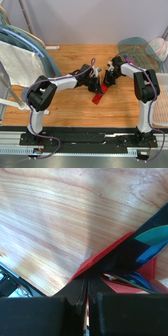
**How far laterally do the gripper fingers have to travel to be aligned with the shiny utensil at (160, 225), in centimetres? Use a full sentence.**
The horizontal offset in the image from the tool tip to the shiny utensil at (160, 225) is 3.9 cm to the right.

